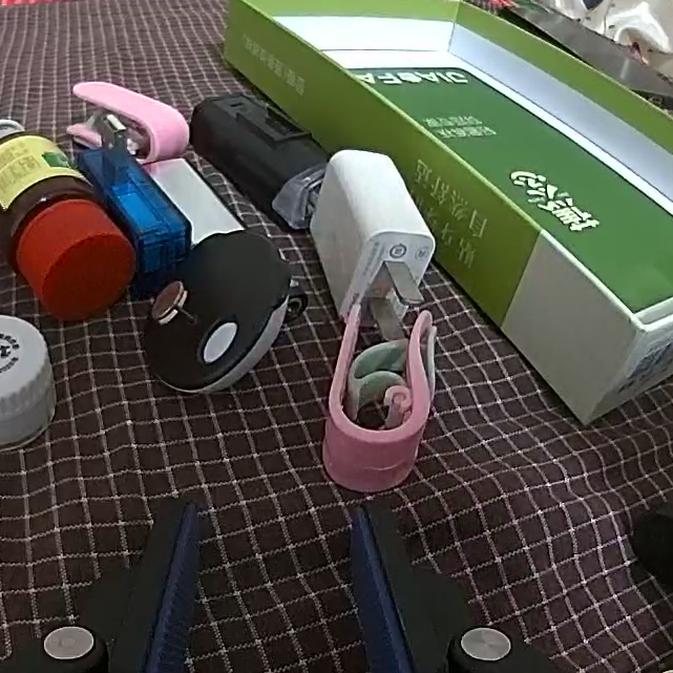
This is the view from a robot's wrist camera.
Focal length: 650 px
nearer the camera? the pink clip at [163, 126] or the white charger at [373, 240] white charger
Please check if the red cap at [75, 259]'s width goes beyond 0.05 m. Nope
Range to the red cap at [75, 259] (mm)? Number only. 151
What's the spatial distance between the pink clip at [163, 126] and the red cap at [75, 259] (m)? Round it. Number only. 0.08
